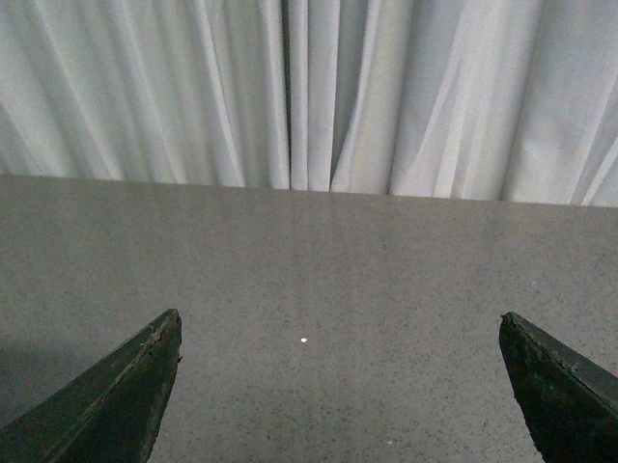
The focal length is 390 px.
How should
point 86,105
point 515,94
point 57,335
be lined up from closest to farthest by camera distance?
point 57,335
point 515,94
point 86,105

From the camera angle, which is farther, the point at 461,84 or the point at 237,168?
the point at 237,168

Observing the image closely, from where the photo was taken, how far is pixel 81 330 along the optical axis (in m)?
0.420

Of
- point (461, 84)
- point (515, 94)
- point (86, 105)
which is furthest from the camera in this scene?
point (86, 105)

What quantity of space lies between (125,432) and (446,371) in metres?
0.343

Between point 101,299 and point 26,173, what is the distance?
0.521 metres

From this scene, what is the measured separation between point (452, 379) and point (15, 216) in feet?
2.351

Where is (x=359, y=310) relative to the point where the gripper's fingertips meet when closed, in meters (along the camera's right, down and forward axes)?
(0.049, 0.061, 0.335)

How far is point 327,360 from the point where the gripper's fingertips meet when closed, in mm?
294

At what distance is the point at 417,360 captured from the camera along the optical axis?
372 mm

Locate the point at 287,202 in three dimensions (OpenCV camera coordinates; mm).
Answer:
(-38, -59, 669)

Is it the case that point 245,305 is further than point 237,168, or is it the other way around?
point 237,168

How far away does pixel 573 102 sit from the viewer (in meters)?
0.522

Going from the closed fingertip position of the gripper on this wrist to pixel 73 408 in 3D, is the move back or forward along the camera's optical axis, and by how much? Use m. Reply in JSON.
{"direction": "back", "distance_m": 0.036}

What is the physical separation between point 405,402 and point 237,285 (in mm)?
241

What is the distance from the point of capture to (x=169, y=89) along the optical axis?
66.7cm

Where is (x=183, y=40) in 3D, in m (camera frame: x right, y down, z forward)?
(-0.201, -0.314, 0.611)

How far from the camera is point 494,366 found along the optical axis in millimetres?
365

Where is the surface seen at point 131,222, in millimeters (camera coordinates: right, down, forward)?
(-289, -22, 624)

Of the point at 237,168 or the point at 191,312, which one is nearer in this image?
the point at 191,312

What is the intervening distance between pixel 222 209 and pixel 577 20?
560 mm

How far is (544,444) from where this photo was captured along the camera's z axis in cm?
8.3

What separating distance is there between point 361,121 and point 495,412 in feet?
1.470

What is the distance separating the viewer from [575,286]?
0.457 metres

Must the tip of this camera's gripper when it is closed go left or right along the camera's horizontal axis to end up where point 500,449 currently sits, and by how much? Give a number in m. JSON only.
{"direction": "right", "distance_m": 0.142}

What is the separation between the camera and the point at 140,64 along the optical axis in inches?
24.62

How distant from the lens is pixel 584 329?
40.0cm
